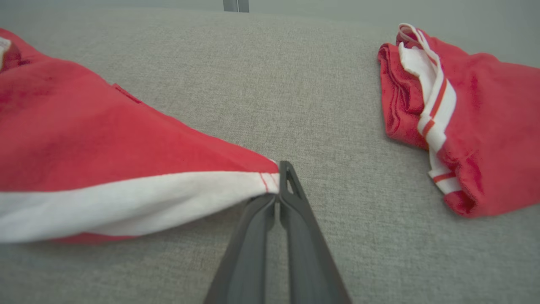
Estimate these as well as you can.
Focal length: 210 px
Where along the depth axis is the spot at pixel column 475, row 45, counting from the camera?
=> The spot at pixel column 475, row 45 appears at a camera distance of 26.7 centimeters.
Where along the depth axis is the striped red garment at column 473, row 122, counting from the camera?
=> The striped red garment at column 473, row 122 appears at a camera distance of 12.9 centimeters.
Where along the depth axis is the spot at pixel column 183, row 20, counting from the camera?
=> The spot at pixel column 183, row 20 appears at a camera distance of 26.4 centimeters.
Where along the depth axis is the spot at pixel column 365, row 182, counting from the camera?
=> The spot at pixel column 365, row 182 appears at a camera distance of 12.4 centimeters.
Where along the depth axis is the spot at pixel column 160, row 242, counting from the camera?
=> The spot at pixel column 160, row 242 appears at a camera distance of 10.3 centimeters.
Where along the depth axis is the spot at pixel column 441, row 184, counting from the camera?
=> The spot at pixel column 441, row 184 appears at a camera distance of 11.9 centimeters.
